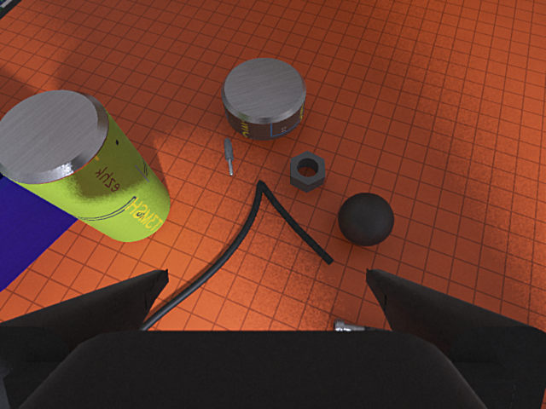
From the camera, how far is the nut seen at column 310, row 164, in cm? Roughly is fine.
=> Roughly 29 centimeters from the viewpoint.
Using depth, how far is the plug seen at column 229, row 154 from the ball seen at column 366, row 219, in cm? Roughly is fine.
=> 15 centimeters or so.
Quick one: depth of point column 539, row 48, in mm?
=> Its depth is about 362 millimeters.
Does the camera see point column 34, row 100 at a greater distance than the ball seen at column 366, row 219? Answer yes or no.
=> No
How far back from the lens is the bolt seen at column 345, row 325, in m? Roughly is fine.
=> Maybe 0.23 meters.
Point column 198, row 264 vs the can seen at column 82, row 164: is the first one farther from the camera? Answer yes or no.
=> Yes
